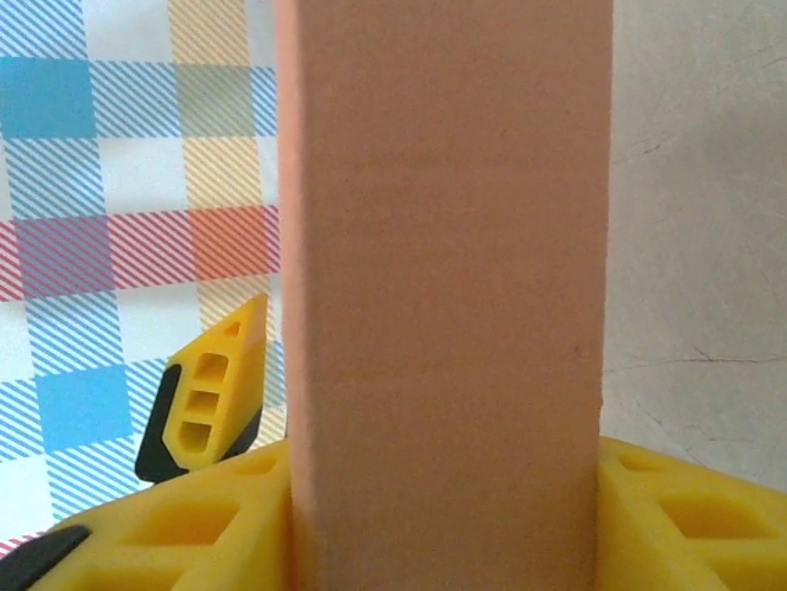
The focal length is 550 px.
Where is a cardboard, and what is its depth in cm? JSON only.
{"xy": [447, 47], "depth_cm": 6.8}
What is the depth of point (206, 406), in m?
0.192
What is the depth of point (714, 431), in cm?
19.4
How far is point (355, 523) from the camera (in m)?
0.071
